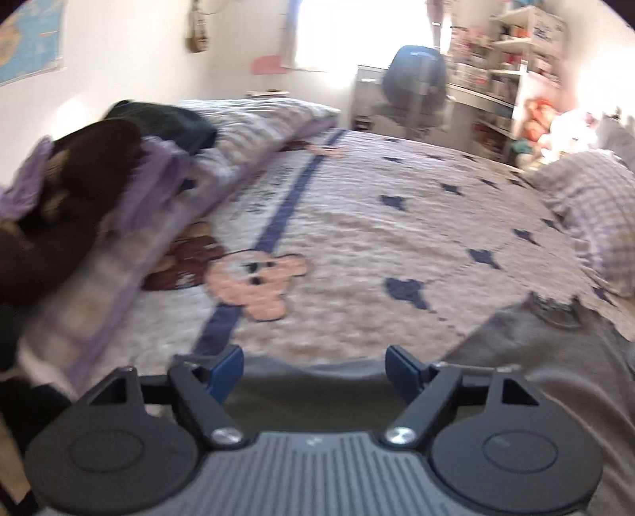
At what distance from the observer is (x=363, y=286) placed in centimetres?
36.7

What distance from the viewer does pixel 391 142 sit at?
3.251 ft

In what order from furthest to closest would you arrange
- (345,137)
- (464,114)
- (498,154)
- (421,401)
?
(464,114) → (498,154) → (345,137) → (421,401)

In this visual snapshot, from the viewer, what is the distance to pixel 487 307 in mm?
355

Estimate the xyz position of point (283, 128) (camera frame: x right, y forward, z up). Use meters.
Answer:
(-0.078, 0.687, 0.386)

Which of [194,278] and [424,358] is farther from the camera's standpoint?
[194,278]

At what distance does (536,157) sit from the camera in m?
1.290

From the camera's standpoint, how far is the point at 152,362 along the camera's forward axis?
10.04 inches

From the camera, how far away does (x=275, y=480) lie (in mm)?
48

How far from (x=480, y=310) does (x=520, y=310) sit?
0.071 m

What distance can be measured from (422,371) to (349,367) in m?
0.171

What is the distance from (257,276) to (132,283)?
0.155m

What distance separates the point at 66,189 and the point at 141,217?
0.322 feet

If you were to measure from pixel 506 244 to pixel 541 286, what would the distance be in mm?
134

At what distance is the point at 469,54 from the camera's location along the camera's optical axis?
5.562 feet

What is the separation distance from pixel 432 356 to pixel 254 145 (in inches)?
20.35

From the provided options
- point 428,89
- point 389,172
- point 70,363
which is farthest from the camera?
point 428,89

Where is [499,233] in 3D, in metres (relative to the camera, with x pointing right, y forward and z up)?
(0.397, 0.537, 0.097)

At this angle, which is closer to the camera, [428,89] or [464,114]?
[428,89]

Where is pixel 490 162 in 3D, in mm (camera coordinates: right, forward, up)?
(723, 986, 476)

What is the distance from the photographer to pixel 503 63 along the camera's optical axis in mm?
1523

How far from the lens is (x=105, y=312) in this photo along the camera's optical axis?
0.249 meters

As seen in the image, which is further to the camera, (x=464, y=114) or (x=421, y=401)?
(x=464, y=114)
